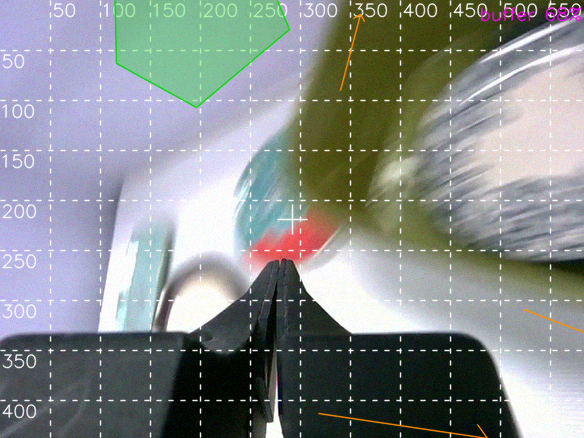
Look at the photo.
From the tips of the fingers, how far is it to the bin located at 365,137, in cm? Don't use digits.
twenty-four centimetres
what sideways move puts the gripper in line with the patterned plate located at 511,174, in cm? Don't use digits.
eighteen centimetres right
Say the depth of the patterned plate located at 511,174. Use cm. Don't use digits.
twenty-eight centimetres
